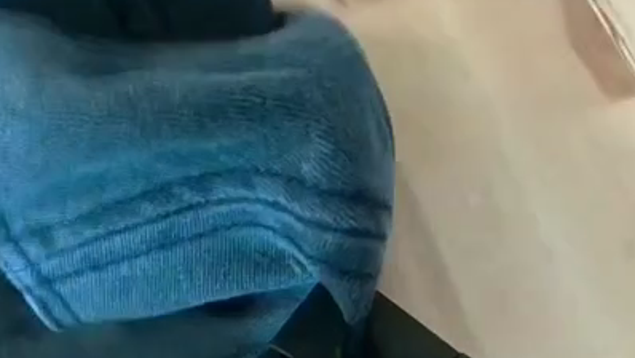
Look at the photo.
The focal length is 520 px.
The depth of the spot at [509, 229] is 15.8 cm.
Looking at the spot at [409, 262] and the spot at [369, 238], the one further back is the spot at [409, 262].
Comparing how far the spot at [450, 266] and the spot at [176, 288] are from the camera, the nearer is the spot at [176, 288].
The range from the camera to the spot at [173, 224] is 12.2 cm.
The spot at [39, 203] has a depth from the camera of 12.3 cm.
